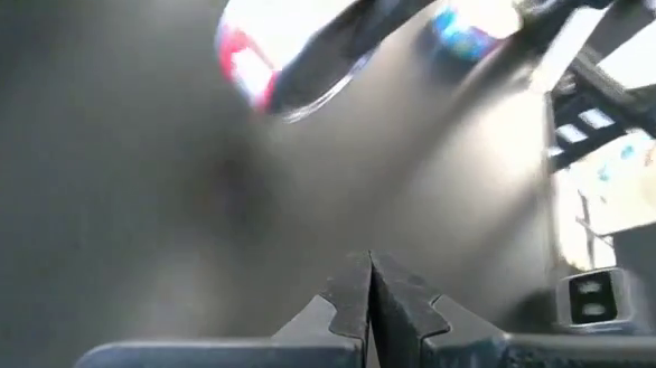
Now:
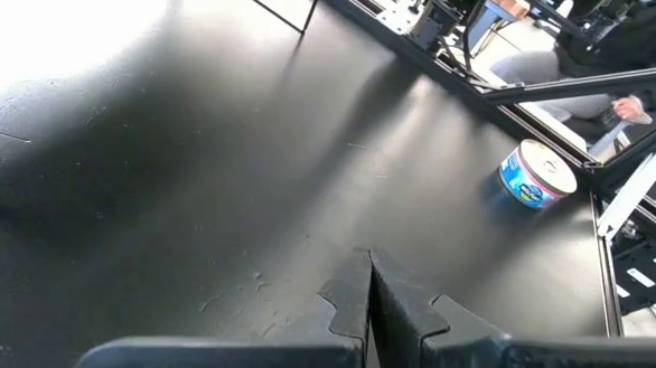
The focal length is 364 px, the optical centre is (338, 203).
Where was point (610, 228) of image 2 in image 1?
[546, 84]
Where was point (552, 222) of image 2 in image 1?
[490, 75]
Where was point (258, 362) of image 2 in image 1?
on the gripper
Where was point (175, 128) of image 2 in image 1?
out of view
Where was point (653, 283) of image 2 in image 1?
[583, 137]
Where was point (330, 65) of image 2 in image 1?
out of view
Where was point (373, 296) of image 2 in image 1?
on the gripper
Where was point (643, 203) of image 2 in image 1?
[581, 52]
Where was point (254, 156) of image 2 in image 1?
out of view
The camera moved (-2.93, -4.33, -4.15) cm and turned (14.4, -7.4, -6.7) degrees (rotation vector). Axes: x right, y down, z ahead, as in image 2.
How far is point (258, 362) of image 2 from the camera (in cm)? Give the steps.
Match in image 1: it moves with the camera, so can't triangulate
Depth by eye ≈ 3.3 cm
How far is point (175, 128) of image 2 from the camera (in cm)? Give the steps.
Match in image 1: out of view, so can't triangulate
Depth by eye ≈ 29.5 cm
